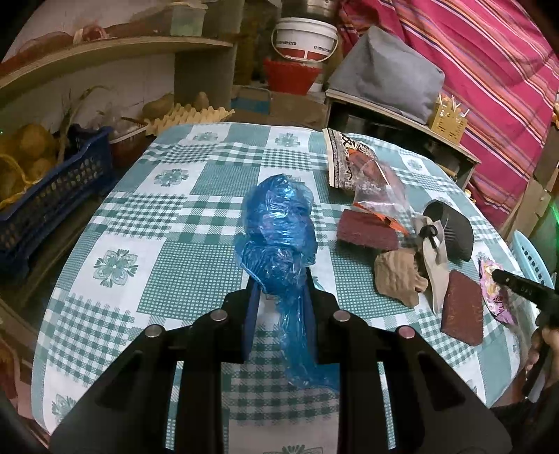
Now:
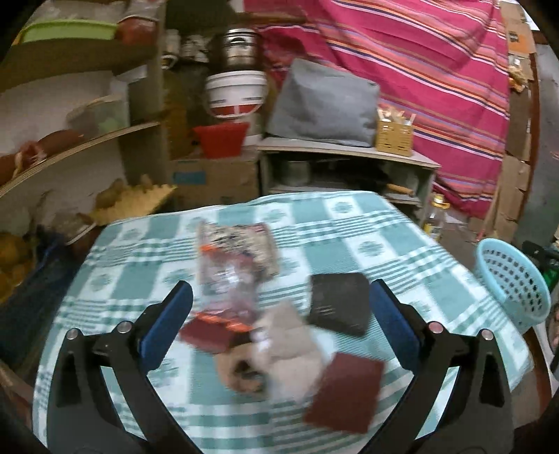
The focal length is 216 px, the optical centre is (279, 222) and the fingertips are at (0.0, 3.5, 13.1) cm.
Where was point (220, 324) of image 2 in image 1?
[386, 221]
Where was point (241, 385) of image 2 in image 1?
[418, 283]
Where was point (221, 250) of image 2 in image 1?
[367, 157]
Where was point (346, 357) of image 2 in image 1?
[462, 276]
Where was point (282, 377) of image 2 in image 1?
[435, 281]
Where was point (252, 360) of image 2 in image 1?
[426, 256]
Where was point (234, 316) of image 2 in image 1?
[392, 218]
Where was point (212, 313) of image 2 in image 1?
[372, 210]
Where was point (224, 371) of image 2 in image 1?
[402, 268]
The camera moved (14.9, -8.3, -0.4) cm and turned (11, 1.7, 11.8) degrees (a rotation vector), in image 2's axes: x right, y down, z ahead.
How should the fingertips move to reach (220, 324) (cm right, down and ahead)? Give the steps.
Match in image 1: (386, 221)
Lens distortion: too large to triangulate
Estimated depth ≈ 18.4 cm
Right of the camera ≈ -5.7 cm
Down from the camera ≈ 9.8 cm
From the fingertips = (right, down, depth) − fingertips = (-5.7, 9.8, 18.4) − (0.0, 3.5, 13.1) = (-5.7, 6.3, 5.3) cm
Would the fingertips close on that exact spot? no
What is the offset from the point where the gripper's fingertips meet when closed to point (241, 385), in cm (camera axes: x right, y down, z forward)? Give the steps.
Match in image 1: (418, 283)
Lens distortion: too large to triangulate
Estimated depth ≈ 14.1 cm
Right of the camera ≈ -3.2 cm
Down from the camera ≈ 13.6 cm
From the fingertips = (right, down, depth) − fingertips = (-3.2, 13.6, 14.1) − (0.0, 3.5, 13.1) = (-3.2, 10.1, 1.0) cm
Would the fingertips close on that exact spot? no
